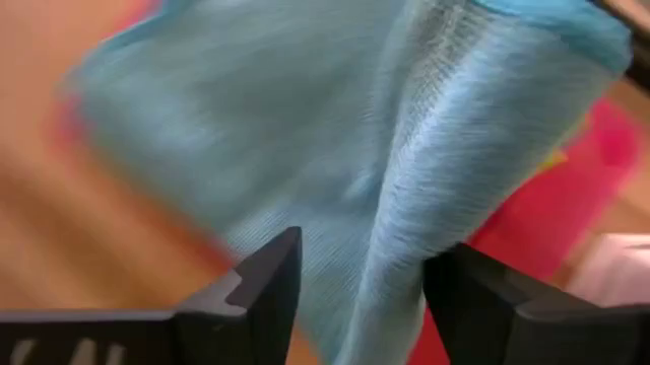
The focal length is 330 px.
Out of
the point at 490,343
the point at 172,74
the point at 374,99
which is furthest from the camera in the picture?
the point at 172,74

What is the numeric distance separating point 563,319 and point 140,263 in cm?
25.5

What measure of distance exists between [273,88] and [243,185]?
0.226 feet

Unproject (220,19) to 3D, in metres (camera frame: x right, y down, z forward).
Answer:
(-0.075, -0.113, 0.225)

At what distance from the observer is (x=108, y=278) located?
0.771 feet

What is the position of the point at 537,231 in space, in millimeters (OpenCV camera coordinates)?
(141, 33, 222)

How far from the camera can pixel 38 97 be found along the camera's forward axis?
240mm

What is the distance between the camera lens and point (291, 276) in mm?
87

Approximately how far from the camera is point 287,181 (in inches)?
8.78

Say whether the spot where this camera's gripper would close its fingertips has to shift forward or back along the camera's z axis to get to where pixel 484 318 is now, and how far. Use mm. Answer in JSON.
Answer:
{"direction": "back", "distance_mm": 43}

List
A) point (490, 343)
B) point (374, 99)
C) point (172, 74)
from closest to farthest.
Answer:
point (490, 343) → point (374, 99) → point (172, 74)

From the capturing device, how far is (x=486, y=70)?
70 mm

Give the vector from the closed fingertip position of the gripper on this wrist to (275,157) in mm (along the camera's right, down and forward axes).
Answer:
(-47, -36, 115)

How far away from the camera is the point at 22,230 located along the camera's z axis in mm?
238

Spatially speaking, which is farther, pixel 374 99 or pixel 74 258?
pixel 74 258

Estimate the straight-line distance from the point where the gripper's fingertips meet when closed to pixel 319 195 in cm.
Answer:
10.4

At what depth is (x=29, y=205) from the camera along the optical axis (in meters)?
0.24

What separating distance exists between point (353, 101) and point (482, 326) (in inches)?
6.56

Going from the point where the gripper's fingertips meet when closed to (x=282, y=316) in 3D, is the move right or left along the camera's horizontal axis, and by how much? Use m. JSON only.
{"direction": "left", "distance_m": 0.022}

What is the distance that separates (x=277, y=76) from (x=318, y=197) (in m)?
0.09

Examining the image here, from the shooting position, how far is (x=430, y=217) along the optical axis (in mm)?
79

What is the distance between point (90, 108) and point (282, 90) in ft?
0.47

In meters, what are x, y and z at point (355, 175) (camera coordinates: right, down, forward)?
(0.016, -0.005, 0.203)

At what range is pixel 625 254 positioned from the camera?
20.9cm

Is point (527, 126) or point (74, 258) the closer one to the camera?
point (527, 126)

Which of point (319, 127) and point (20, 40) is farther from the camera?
point (20, 40)

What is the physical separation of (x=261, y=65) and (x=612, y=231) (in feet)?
0.85
